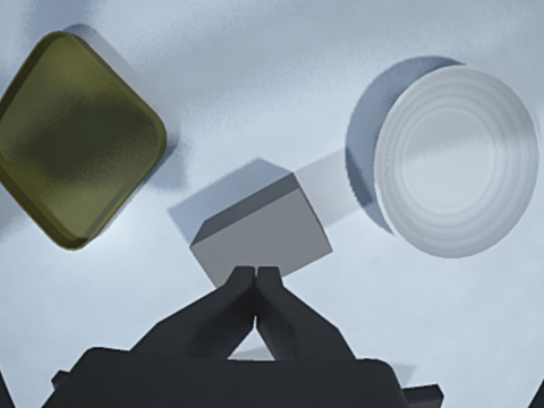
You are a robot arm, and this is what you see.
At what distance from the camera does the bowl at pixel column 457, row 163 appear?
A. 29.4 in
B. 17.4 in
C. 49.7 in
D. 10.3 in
D
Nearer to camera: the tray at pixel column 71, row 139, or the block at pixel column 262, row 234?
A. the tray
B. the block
B
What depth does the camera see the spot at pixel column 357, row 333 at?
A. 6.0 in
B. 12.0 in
B
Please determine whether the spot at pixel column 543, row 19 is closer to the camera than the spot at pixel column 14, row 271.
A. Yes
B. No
A
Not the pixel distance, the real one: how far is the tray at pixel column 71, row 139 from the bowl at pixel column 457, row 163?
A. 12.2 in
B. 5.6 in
A
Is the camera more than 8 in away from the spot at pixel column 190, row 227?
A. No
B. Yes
B
